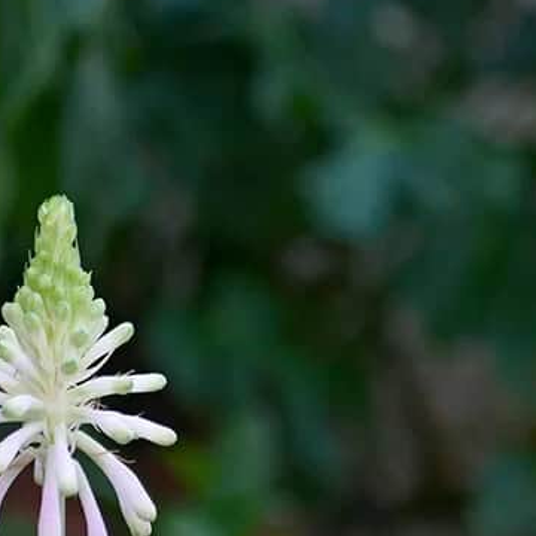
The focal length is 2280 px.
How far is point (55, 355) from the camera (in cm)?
52.1
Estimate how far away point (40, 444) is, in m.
0.532
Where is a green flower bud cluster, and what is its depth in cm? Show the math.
Location: (54, 295)
Endpoints: (52, 369), (58, 195)
Size in the image = √((58 − 52)² + (369 − 195)²) = 174 px
Physical size ≈ 4.0 cm
Distance from the camera = focal length × physical size / size in the image = 2280 × 4.0 / 174 = 52.4 cm
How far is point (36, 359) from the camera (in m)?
0.522
